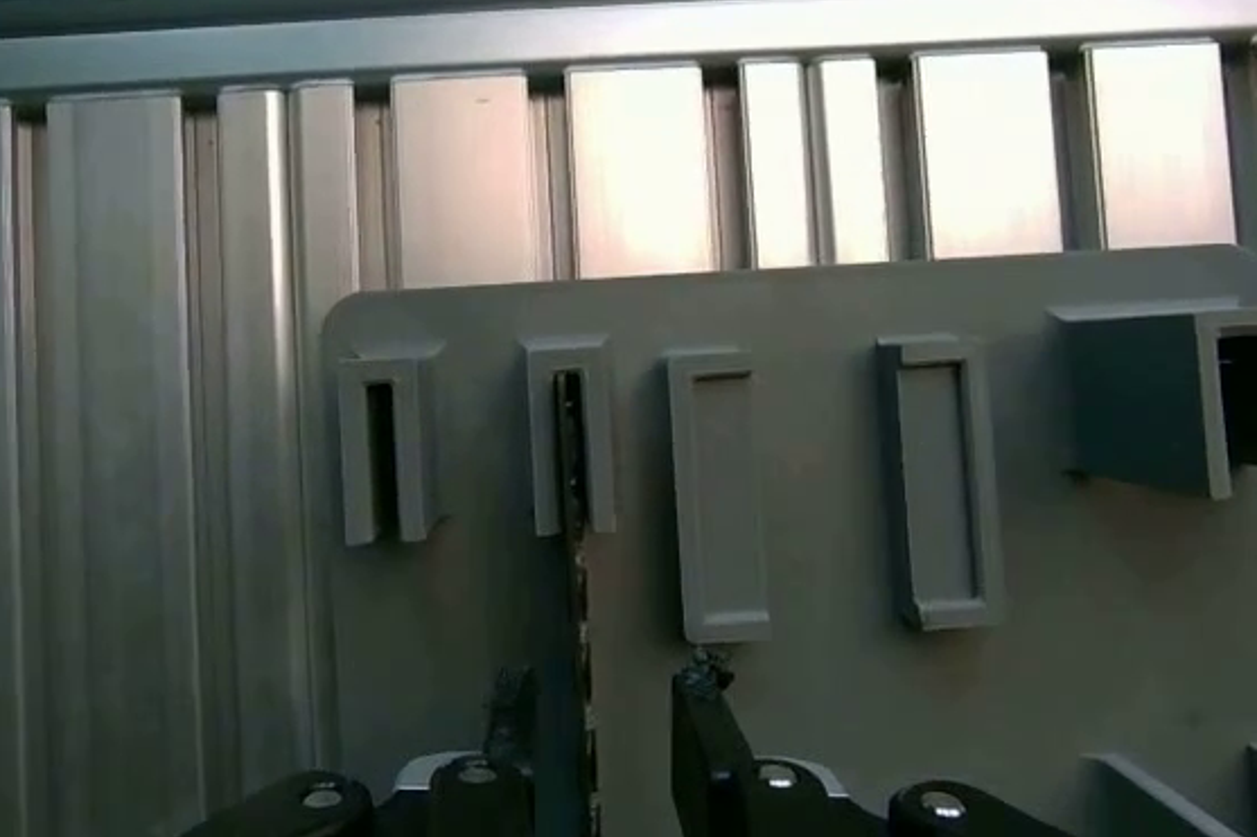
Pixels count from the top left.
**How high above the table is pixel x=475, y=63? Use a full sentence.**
Pixel x=475, y=63 is 0 millimetres above the table.

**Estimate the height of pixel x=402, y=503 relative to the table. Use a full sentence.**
Pixel x=402, y=503 is 25 millimetres above the table.

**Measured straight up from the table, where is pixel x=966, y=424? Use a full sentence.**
Pixel x=966, y=424 is 16 millimetres above the table.

